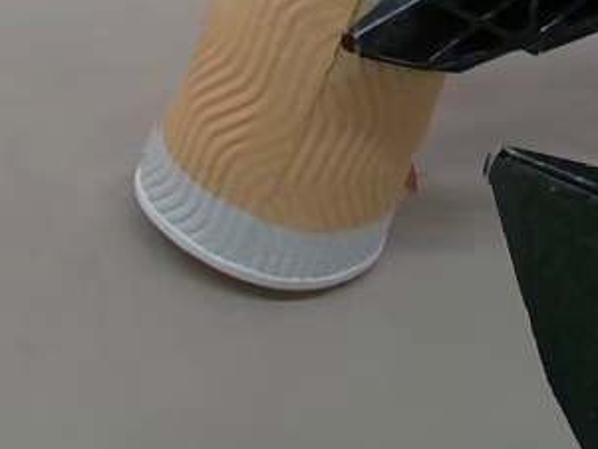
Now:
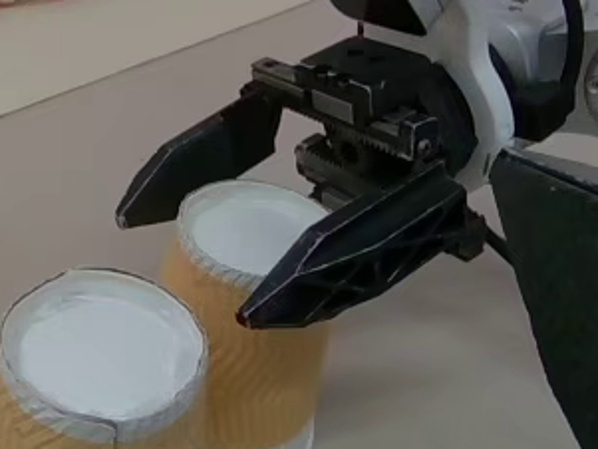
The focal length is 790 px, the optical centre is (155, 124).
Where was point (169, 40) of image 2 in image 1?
out of view
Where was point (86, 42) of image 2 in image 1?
out of view
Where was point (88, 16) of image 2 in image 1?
out of view
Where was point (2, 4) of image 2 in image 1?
out of view
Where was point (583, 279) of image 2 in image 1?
on the gripper
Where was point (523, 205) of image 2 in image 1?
on the gripper
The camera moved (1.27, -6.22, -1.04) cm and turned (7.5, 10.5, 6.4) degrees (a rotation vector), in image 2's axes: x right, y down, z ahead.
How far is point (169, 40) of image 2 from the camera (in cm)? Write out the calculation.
In image 1: out of view, so can't triangulate
Estimated depth: about 57.8 cm
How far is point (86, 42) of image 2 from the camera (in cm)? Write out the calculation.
In image 1: out of view, so can't triangulate
Estimated depth: about 55.6 cm
